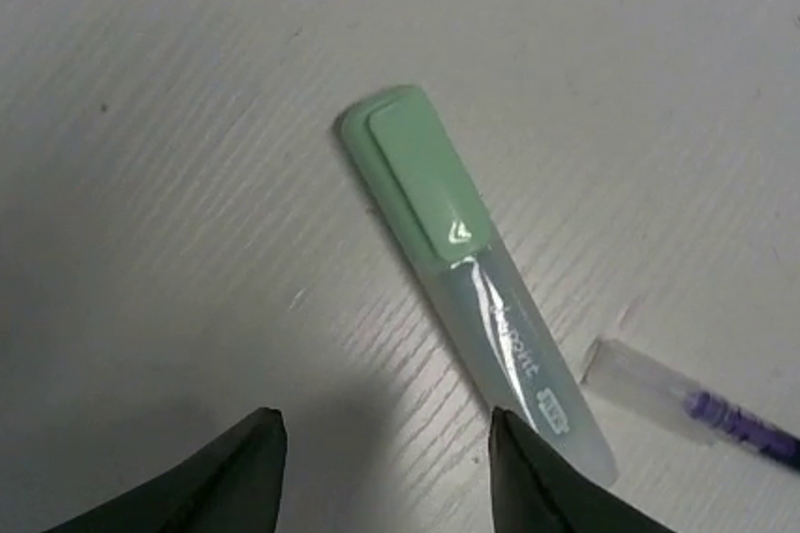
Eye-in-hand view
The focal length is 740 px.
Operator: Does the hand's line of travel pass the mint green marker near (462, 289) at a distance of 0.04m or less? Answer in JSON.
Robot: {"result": true}
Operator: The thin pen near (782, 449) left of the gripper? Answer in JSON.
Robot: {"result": false}
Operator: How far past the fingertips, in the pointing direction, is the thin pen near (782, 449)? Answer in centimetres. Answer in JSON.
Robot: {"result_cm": 3.2}
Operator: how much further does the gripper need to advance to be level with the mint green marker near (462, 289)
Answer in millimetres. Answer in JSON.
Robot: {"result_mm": 46}
